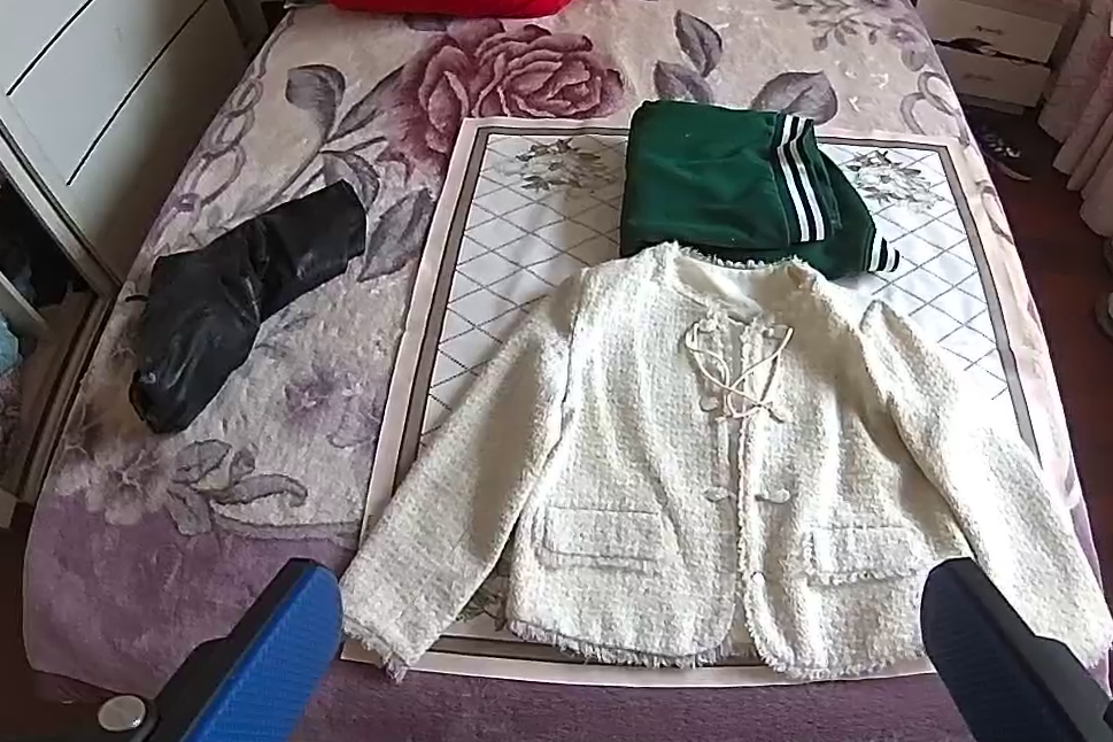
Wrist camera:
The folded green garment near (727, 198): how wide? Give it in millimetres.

344 millimetres.

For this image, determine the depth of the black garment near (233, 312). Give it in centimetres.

84.7 centimetres.

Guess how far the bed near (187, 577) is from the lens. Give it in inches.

28.9 inches.

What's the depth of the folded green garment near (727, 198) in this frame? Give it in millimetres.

956 millimetres.

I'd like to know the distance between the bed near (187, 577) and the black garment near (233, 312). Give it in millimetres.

357 millimetres.

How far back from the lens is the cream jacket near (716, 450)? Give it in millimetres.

824 millimetres.

